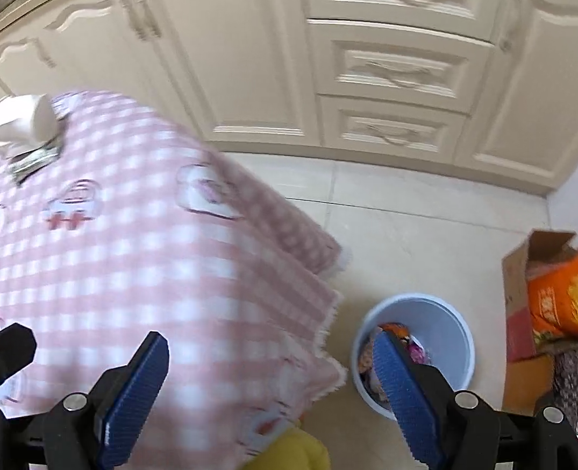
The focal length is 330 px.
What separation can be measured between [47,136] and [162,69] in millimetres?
660

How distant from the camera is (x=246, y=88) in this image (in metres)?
0.840

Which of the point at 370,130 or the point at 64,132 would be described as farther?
the point at 370,130

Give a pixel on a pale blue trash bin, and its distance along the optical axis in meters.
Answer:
(457, 331), 0.586 meters

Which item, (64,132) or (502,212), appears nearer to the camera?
(64,132)

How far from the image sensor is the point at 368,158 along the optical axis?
1023 millimetres

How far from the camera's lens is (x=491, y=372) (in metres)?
0.737

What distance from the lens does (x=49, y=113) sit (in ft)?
0.854

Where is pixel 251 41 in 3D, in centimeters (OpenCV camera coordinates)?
(-8.2, -45.8, 68.9)

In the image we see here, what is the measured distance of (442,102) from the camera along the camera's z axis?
72.1cm

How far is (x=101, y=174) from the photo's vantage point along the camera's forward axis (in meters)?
0.237

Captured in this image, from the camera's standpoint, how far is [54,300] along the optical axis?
0.194m

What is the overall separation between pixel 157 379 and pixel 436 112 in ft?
2.844

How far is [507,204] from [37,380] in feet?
3.958

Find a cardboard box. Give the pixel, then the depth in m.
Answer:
[533,261], 0.780 m

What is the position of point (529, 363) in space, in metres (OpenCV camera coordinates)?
(0.586, 0.298, 0.601)

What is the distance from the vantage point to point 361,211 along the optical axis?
993 mm

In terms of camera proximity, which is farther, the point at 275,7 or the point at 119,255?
the point at 275,7

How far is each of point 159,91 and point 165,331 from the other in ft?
3.047
